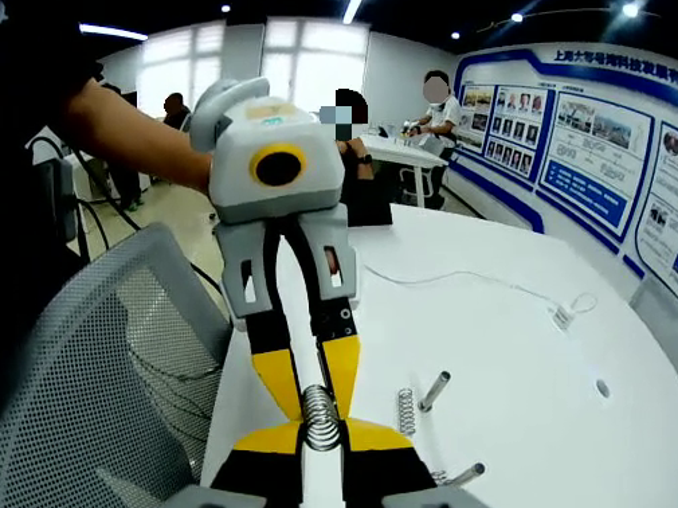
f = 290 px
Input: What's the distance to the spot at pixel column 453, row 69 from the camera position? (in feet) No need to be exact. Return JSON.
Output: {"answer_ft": 12}
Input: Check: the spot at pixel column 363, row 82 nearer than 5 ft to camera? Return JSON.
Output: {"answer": false}
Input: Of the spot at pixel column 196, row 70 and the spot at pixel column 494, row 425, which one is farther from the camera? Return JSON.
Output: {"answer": "spot at pixel column 196, row 70"}
